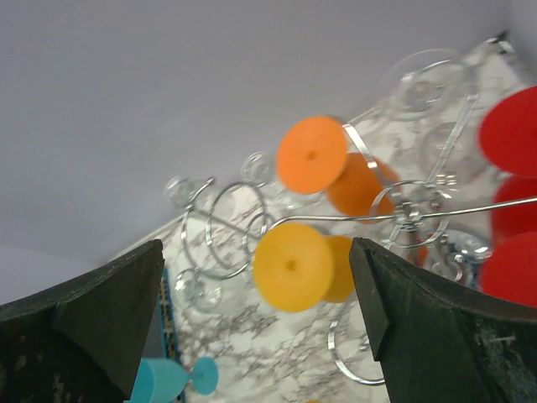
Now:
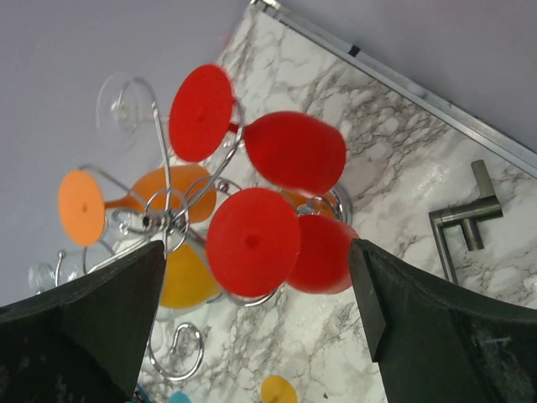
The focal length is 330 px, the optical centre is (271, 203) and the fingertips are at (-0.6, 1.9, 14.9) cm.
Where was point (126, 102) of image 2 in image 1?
[431, 77]
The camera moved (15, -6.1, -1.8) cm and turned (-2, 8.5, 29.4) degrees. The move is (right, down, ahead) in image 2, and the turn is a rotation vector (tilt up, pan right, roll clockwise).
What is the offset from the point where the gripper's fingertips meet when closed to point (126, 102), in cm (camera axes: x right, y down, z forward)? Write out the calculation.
Same point in image 1: (431, 77)
Lens distortion: small
Without the rotation = (431, 77) rotated by (2, -8.5, -29.4) degrees = (297, 21)
Parallax in x = 297 − 126 = 171 px
Pixels from centre = 297 − 271 = 26 px
Depth = (focal length × move right − pixels from centre × move ahead) / parallax = (330 × 15 − 26 × (-1.8)) / 171 = (4950 − (-46.8)) / 171 = 4996.8 / 171 = 29.2 cm
Right of the camera ≈ -12.9 cm
Down from the camera ≈ -9.1 cm
Offset = (right, down, depth) − fingertips = (-12.9, -9.1, 29.2) − (-0.6, 1.9, 14.9) = (-12.3, -11.0, 14.3) cm
Between the fingers? no
